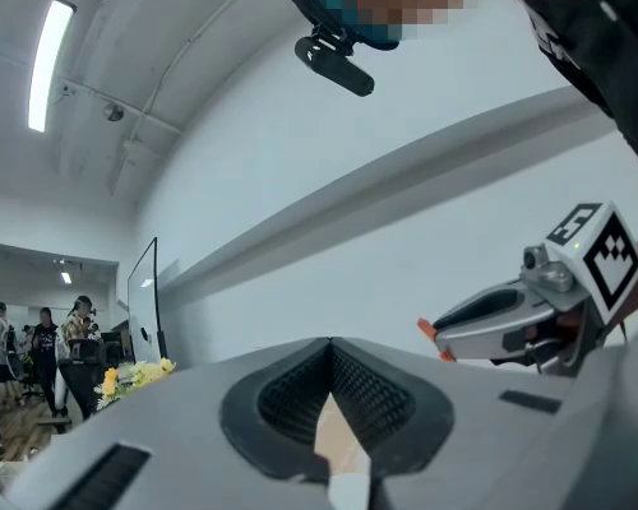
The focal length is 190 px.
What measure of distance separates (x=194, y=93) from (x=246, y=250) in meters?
1.650

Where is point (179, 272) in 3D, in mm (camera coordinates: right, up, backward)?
(-879, -119, -1073)

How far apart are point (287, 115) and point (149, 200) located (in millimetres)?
2022

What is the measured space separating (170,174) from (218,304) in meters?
1.333

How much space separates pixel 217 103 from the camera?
1162mm

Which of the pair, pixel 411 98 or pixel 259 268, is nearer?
pixel 411 98

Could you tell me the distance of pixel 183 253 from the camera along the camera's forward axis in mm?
1064

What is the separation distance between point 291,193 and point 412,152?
16.75 inches

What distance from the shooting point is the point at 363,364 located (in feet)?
0.257

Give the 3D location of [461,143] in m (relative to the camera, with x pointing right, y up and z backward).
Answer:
(0.474, 0.367, -0.487)

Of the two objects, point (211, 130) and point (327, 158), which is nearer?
point (327, 158)

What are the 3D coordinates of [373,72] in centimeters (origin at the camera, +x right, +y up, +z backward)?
(20.4, 70.1, -53.9)

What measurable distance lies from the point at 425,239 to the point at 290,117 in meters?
0.738

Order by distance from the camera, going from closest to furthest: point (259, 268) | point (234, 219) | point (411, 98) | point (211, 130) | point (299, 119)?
1. point (411, 98)
2. point (299, 119)
3. point (234, 219)
4. point (259, 268)
5. point (211, 130)

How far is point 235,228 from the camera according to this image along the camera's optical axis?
800mm

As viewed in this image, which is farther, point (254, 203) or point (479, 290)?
point (254, 203)

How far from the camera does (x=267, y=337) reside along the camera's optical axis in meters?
0.873

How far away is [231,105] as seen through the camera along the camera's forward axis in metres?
1.028

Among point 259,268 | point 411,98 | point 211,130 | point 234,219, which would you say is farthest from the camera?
point 211,130

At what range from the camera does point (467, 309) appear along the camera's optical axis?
15.9 cm

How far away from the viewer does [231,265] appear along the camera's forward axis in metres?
1.035

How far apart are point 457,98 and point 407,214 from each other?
16.16 inches

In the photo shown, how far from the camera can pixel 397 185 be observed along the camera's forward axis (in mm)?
623
